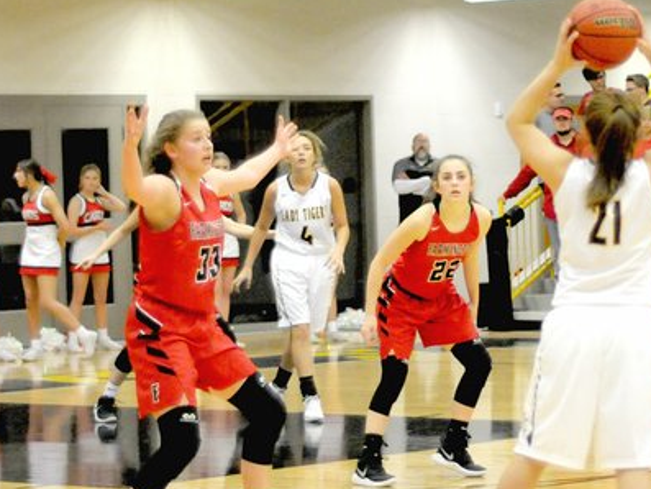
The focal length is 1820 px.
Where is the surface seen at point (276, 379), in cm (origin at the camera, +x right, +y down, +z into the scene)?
(-36, 98, 1327)

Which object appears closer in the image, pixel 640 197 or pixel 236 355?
pixel 640 197

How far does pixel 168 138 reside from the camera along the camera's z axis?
7.41 meters

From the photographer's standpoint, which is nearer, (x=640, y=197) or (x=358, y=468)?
(x=640, y=197)

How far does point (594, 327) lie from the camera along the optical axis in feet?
20.4

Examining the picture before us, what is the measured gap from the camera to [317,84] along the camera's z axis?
21.8 meters

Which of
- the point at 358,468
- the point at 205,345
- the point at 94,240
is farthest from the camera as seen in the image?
the point at 94,240

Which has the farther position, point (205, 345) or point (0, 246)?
point (0, 246)

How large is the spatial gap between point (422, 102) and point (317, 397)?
1071cm

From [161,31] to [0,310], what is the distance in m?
3.63

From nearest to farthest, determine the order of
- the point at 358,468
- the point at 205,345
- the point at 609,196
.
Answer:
the point at 609,196 < the point at 205,345 < the point at 358,468

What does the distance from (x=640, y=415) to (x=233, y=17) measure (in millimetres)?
15316

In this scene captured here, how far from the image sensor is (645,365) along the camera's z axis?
20.4 feet

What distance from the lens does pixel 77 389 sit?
15.2 m

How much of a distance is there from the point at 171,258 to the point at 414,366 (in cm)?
924

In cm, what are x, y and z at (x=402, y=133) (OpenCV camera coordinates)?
(96, -138, 2268)

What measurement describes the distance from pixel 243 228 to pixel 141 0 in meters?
7.20

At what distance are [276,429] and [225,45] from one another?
13.8m

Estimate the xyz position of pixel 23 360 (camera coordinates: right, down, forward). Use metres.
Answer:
(-3.01, 1.15, 18.29)

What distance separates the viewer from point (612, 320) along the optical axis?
6.22 m

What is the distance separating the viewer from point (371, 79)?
73.2 ft

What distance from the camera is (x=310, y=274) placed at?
43.3 feet

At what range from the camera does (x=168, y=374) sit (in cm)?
731
